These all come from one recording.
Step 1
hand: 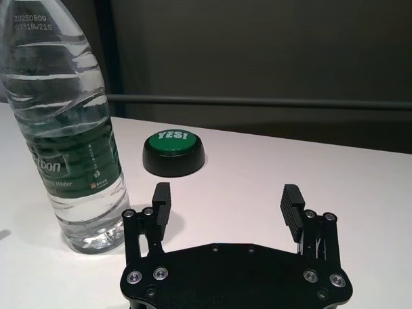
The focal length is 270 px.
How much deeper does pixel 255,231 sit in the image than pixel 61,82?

97 millimetres

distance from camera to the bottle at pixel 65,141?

189 millimetres

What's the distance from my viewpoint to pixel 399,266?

234 millimetres

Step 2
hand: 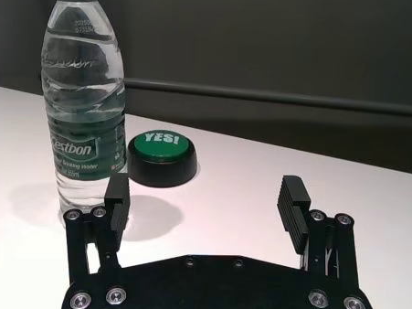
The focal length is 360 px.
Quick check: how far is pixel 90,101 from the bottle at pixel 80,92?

10 millimetres

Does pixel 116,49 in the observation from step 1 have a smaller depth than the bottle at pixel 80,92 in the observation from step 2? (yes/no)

No

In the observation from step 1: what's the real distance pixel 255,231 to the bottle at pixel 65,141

193 millimetres

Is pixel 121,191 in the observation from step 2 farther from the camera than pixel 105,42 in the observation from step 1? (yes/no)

No

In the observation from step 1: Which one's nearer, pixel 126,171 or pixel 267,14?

Pixel 126,171

